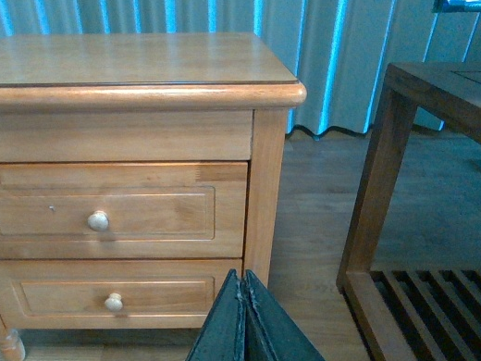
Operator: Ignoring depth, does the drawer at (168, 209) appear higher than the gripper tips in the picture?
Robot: Yes.
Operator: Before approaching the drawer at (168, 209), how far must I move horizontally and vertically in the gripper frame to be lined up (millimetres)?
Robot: Move 50 millimetres left and 178 millimetres down.
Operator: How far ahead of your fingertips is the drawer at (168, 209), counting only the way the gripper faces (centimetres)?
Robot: About 32 centimetres, forward only.
